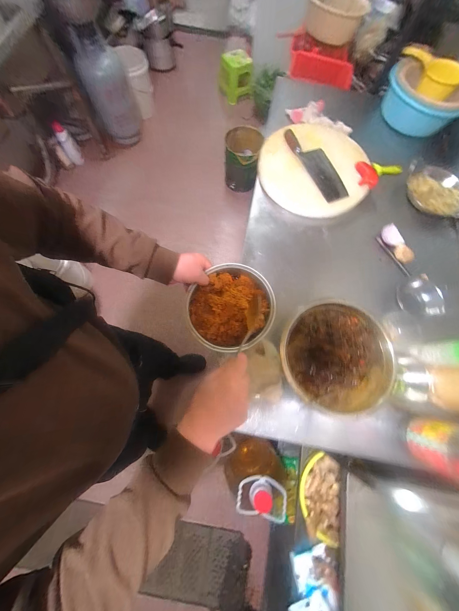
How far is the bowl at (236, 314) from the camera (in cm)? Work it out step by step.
Endpoints: (230, 263), (230, 354)
Physical size ~ 22.3 cm
Size in pixels = 354 - 263 = 91 px
Focal length ~ 210 px
Depth = focal length * physical size / size in pixels = 210 * 22.3 / 91 = 51.5 cm
